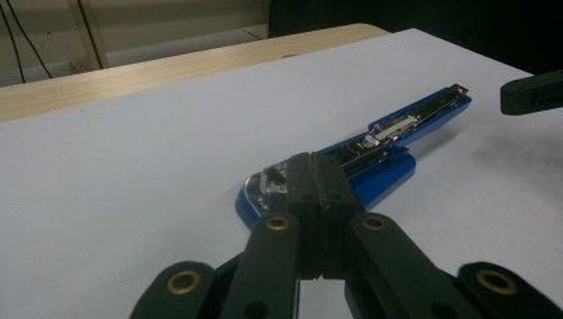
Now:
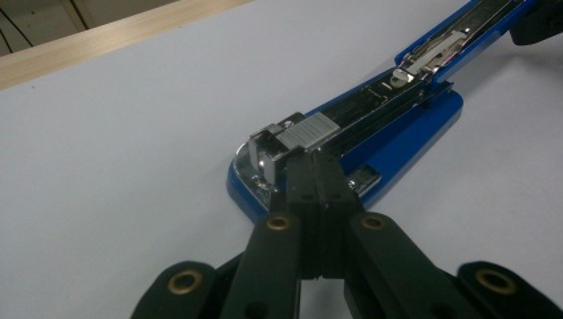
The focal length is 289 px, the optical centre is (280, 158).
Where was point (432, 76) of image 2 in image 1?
[393, 142]
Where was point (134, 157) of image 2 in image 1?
[163, 176]
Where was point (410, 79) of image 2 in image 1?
[377, 143]
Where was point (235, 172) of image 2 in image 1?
[245, 195]
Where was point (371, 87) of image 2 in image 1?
[349, 144]
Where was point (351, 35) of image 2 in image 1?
[338, 100]
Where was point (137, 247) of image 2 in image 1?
[164, 243]
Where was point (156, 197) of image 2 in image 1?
[179, 208]
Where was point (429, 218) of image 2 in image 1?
hidden
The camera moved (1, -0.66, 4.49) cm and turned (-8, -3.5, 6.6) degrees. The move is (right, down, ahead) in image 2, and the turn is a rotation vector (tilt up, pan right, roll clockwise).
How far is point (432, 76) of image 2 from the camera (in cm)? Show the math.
In image 1: (393, 142)
Lens distortion: small
Without the rotation = (393, 142) rotated by (8, 3.5, -6.6) degrees = (411, 85)
Parallax in x = 411 - 432 = -21 px
Pixels from centre = 411 - 280 = 131 px
Depth = (focal length * move right - pixels from centre * move ahead) / parallax = (289 * 1 - 131 * 4.49) / (-21) = (289 - 588.19) / (-21) = -299.19 / (-21) = 14.2 cm
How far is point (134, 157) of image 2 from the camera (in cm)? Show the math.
In image 1: (163, 176)
Lens distortion: small
Without the rotation = (163, 176) rotated by (8, 3.5, -6.6) degrees = (184, 148)
Parallax in x = 184 - 134 = 50 px
Pixels from centre = 184 - 280 = -96 px
Depth = (focal length * move right - pixels from centre * move ahead) / parallax = (289 * 1 - (-96) * 4.49) / 50 = (289 - (-431.04)) / 50 = 720.04 / 50 = 14.4 cm
